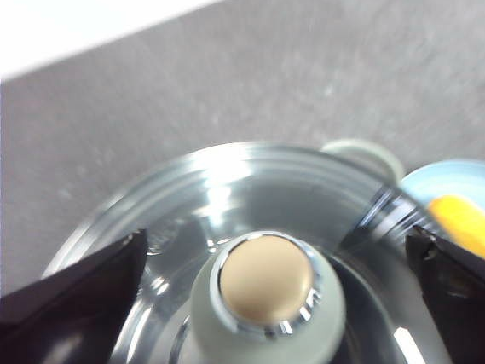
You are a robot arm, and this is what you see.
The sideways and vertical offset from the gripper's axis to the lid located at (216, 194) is 4 centimetres to the left and 4 centimetres down.
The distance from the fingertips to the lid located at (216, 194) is 14 centimetres.
